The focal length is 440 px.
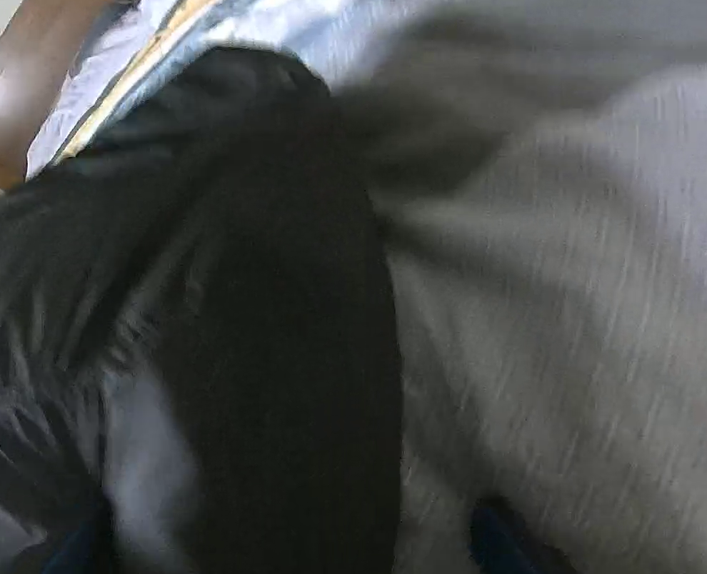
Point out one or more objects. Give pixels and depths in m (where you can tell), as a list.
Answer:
- duvet [618,285]: 0.105 m
- garment [241,319]

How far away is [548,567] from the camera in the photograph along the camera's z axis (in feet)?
0.238

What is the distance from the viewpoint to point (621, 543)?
7.6cm

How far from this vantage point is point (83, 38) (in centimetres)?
113.3

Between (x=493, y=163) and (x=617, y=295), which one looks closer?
(x=617, y=295)

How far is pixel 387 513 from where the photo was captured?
11.2cm

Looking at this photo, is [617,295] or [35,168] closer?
[617,295]

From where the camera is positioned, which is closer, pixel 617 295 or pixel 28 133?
pixel 617 295

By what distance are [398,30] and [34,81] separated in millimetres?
1620

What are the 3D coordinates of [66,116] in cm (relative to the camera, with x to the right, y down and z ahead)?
(-85.6, -59.0, 109.3)

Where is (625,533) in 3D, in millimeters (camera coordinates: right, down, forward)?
(67, 52, 76)

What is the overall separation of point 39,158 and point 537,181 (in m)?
1.556

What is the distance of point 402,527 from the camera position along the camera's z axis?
0.109m

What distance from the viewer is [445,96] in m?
0.180

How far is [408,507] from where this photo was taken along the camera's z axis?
111 mm

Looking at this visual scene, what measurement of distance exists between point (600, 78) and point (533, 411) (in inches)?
5.16

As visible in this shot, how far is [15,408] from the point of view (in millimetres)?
108
